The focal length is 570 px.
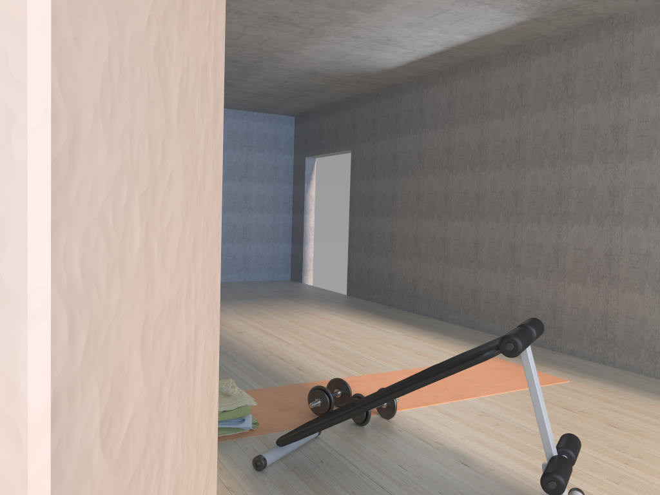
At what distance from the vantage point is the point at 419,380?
2206 mm

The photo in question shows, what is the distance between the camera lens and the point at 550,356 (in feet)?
15.9

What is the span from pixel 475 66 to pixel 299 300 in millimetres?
3606

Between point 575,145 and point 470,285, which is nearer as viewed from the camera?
point 575,145

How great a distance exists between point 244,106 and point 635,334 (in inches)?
254

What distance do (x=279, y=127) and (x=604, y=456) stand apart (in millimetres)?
7677

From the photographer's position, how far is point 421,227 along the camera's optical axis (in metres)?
6.67

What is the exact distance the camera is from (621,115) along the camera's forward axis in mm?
4473

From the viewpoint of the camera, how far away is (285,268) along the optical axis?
384 inches

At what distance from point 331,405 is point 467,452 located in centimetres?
77

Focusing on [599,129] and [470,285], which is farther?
[470,285]

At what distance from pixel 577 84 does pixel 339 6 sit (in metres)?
2.11

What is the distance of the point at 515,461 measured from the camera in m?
2.71

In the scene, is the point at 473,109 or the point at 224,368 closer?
the point at 224,368

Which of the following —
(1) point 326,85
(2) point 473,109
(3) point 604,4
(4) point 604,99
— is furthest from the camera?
(1) point 326,85

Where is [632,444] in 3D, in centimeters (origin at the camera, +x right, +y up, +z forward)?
(157, -102, 297)

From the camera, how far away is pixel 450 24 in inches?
189

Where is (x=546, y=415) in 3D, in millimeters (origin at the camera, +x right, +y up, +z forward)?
(817, -632, 2152)

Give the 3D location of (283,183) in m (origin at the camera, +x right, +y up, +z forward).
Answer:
(-0.79, 1.08, 9.62)

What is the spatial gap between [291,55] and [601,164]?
3.17m

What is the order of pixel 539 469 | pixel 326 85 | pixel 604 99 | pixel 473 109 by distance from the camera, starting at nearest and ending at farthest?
pixel 539 469 < pixel 604 99 < pixel 473 109 < pixel 326 85

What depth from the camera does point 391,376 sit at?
161 inches

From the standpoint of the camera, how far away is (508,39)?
16.9 ft
